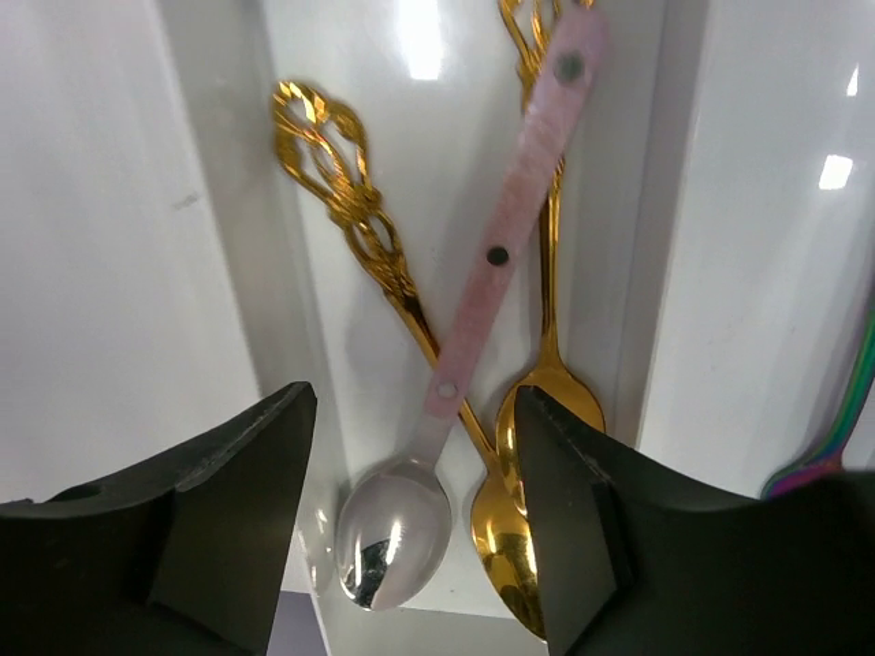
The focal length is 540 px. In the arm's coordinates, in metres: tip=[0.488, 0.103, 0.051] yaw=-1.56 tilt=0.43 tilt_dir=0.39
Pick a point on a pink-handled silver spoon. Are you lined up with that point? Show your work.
Pink-handled silver spoon: at (397, 518)
Spot straight below the gripper: (425, 360)
Offset right in the image ≈ -0.009 m
Offset up in the image ≈ -0.060 m
Image right, in the arm's axes = (cos(yaw), sin(yaw)) = (cos(-1.56), sin(-1.56)) = (0.011, -1.000)
Image up, in the arm's axes = (-sin(yaw), cos(yaw)) = (1.000, 0.011)
Move = offset right × image right + offset up × image up = -0.009 × (0.011, -1.000) + (-0.060) × (1.000, 0.011) = (-0.060, 0.008) m
Goal = tip + move = (0.488, 0.103) + (-0.060, 0.008) = (0.428, 0.111) m
Distance to move = √((-0.060)² + 0.008²) = 0.061 m
Lined up (within 0.02 m)? 0.061 ≥ 0.02, so no
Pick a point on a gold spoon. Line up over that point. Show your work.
Gold spoon: at (499, 529)
Spot straight below the gripper: (425, 360)
Offset right in the image ≈ 0.027 m
Offset up in the image ≈ -0.056 m
Image right, in the arm's axes = (cos(yaw), sin(yaw)) = (cos(-1.56), sin(-1.56)) = (0.011, -1.000)
Image up, in the arm's axes = (-sin(yaw), cos(yaw)) = (1.000, 0.011)
Move = offset right × image right + offset up × image up = 0.027 × (0.011, -1.000) + (-0.056) × (1.000, 0.011) = (-0.056, -0.028) m
Goal = tip + move = (0.488, 0.103) + (-0.056, -0.028) = (0.432, 0.075) m
Distance to move = √((-0.056)² + (-0.028)²) = 0.063 m
Already lined up (within 0.02 m)? 0.063 ≥ 0.02, so no
